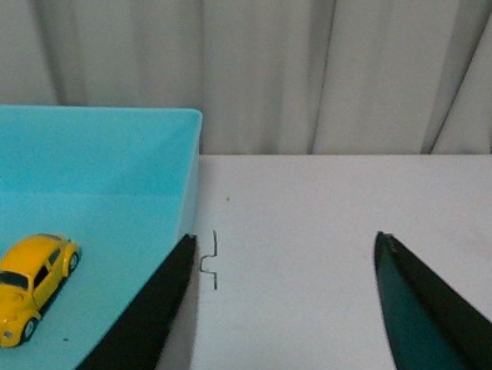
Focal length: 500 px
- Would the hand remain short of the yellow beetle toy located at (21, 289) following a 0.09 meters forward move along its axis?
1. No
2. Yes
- 2.
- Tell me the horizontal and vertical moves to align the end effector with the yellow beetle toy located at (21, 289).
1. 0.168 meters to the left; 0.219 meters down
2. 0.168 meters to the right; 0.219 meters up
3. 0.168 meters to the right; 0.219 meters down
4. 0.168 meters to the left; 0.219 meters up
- 1.
